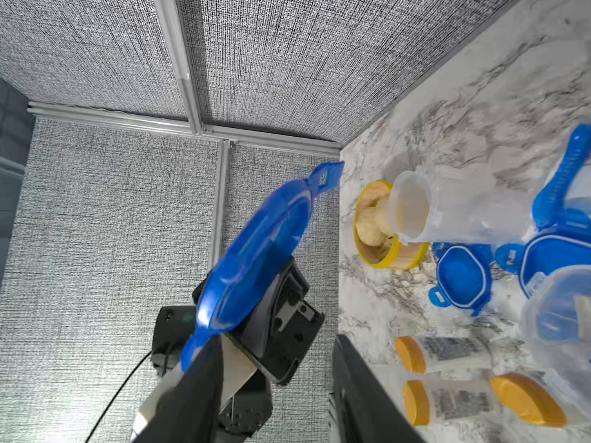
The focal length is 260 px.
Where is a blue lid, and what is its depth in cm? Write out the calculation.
Location: (464, 275)
Edges: (437, 277), (491, 280)
Size in the image = sqrt((491 - 437)^2 + (280 - 277)^2) = 54 px
Physical size ≈ 8.0 cm
Depth = focal length * physical size / size in the image = 260 * 8.0 / 54 = 38.5 cm
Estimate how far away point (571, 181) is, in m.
0.273
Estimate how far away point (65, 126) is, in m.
0.778
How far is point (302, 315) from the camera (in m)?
0.212
